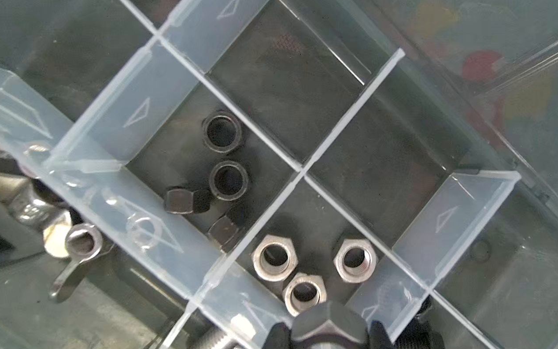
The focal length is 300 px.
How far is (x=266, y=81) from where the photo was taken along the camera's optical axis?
17.2 centimetres

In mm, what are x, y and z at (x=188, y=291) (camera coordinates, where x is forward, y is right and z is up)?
(123, -34, -42)

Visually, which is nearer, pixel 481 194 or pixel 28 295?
pixel 481 194

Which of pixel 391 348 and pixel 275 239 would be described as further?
pixel 275 239

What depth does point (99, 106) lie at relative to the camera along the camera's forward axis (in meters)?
0.122

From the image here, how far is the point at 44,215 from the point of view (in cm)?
16.8

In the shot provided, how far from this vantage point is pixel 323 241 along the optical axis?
6.89 inches

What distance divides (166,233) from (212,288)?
0.039m

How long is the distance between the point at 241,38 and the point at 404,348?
0.190 meters

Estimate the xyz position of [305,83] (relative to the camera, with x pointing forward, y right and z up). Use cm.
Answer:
(17.1, 1.7, 4.9)

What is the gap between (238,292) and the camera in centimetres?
14.9

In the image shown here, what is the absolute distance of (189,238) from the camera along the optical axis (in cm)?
16.1

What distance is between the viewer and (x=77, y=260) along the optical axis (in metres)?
0.165

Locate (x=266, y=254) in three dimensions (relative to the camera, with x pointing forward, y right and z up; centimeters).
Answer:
(17.5, -0.6, -4.4)

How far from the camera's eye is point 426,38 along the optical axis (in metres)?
0.168

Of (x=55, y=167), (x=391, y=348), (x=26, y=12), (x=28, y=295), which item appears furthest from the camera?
(x=26, y=12)

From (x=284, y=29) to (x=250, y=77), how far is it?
32 millimetres

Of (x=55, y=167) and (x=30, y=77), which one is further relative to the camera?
(x=30, y=77)

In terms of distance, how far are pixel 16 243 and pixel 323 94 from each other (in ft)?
0.565

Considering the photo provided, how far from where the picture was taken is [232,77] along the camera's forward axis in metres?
0.173

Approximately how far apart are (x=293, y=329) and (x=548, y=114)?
0.203 metres

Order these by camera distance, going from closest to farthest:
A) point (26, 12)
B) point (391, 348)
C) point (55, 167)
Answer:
1. point (391, 348)
2. point (55, 167)
3. point (26, 12)
